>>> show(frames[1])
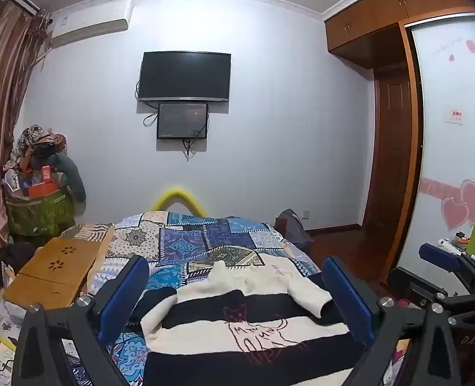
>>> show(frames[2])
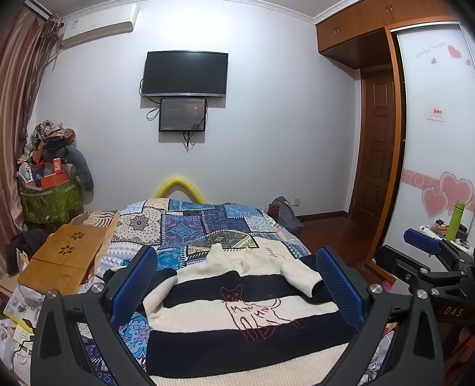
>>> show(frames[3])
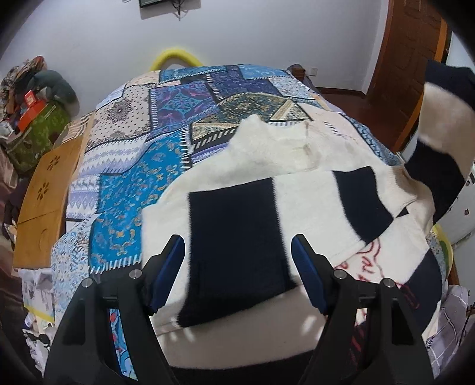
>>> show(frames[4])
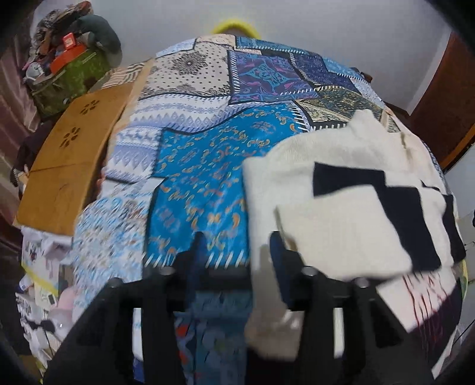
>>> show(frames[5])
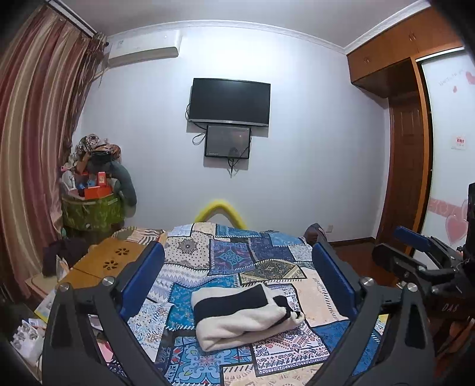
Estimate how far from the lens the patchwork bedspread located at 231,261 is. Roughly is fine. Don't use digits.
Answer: Seventy-seven centimetres
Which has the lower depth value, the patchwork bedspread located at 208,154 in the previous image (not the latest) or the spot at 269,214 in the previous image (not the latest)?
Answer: The spot at 269,214 in the previous image (not the latest)
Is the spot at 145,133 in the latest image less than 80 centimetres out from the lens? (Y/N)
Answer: N
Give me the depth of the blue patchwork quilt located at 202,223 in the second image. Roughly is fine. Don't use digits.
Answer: Ninety centimetres
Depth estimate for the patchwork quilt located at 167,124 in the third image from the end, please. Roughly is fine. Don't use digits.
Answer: Forty-one centimetres
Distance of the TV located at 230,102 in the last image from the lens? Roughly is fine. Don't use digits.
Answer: One hundred fifty-one centimetres
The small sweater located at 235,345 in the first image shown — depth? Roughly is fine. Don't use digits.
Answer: Twenty-nine centimetres
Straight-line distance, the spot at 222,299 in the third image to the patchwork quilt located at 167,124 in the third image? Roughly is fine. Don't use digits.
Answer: Forty-one centimetres
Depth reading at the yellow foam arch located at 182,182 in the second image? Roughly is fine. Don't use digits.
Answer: One hundred sixty-seven centimetres
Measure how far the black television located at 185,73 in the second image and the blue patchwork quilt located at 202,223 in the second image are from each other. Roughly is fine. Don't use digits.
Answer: One hundred twenty-eight centimetres
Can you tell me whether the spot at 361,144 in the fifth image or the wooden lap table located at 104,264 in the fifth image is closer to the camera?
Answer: The wooden lap table located at 104,264 in the fifth image
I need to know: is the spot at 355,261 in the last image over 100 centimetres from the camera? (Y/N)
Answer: Y
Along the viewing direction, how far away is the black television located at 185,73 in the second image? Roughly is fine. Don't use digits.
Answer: One hundred thirty-six centimetres
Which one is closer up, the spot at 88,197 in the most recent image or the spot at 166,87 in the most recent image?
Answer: The spot at 88,197 in the most recent image
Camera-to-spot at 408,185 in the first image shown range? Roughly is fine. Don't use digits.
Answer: One hundred five centimetres
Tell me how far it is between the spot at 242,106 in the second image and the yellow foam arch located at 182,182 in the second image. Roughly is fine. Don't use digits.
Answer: Ninety centimetres
